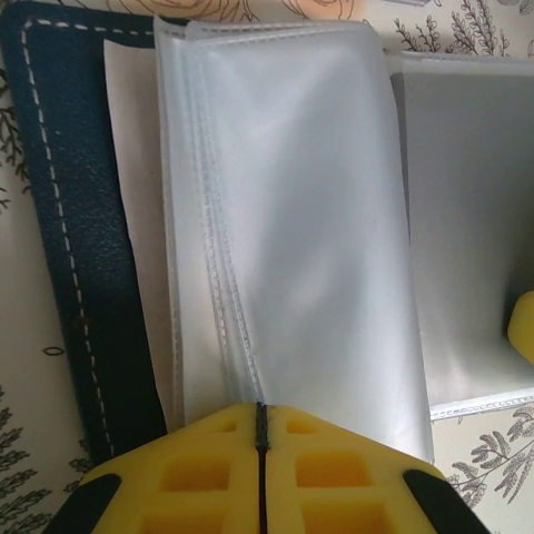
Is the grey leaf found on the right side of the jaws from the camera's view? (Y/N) Y.
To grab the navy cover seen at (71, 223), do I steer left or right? Left.
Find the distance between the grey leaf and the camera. 114 mm.
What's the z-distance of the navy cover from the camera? 76 mm.
